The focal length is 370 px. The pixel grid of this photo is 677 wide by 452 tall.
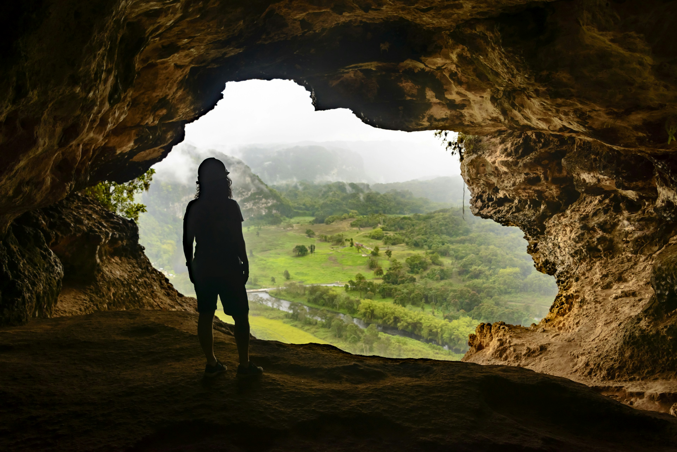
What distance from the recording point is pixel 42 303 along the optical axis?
18.9 feet

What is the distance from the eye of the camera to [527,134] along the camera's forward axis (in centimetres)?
1039

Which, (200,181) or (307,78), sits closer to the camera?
(200,181)

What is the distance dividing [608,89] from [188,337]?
7060 millimetres

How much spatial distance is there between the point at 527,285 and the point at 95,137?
57973 mm

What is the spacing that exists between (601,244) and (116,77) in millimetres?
10856

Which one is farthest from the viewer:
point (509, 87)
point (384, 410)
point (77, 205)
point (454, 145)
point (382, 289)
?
point (382, 289)

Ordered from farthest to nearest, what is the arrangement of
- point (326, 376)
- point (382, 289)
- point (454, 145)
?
point (382, 289) → point (454, 145) → point (326, 376)

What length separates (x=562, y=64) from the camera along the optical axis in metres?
5.51

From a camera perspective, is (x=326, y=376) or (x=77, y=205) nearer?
(x=326, y=376)

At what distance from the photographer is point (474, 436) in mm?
3064

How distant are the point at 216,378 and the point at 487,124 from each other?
27.3ft

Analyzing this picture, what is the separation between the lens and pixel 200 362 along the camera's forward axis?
4.23 m

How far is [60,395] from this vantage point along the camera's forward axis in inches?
124

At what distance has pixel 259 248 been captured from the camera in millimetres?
63375

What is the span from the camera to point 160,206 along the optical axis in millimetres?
74250

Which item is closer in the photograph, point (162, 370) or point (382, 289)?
point (162, 370)

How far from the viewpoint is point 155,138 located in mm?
8883

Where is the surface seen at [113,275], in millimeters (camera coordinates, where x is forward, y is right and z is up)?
(8305, -5016, -1106)

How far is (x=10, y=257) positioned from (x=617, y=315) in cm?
1077

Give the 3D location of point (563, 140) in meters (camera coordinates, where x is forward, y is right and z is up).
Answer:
(9.55, 5.77, 2.19)

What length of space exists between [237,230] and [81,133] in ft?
10.5

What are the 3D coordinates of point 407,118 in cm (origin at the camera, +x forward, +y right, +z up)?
(980, 182, 284)
